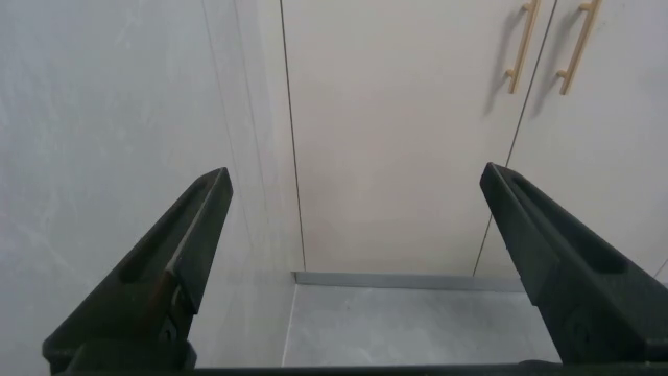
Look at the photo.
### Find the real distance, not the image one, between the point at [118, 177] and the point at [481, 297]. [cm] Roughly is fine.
90

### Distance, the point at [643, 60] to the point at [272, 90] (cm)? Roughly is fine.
58

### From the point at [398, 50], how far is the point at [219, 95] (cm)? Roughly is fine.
29

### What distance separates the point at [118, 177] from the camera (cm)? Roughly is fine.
22

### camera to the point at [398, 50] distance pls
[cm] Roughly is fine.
52

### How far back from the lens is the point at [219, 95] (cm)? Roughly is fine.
37

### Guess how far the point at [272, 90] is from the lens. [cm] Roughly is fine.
56

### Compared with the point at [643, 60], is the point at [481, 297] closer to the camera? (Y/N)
N

